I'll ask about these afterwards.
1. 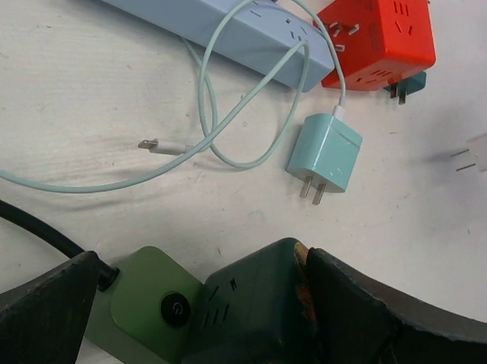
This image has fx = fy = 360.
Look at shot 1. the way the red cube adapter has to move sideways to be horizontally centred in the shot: left.
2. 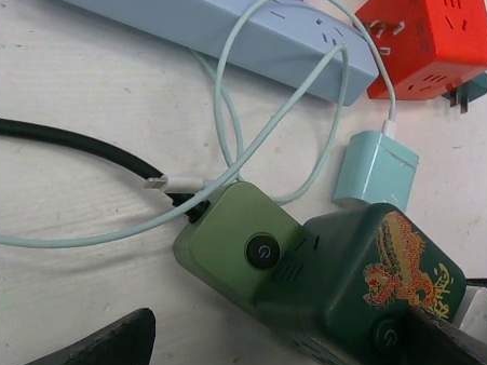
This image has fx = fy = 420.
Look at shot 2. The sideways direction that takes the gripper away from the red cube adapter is left.
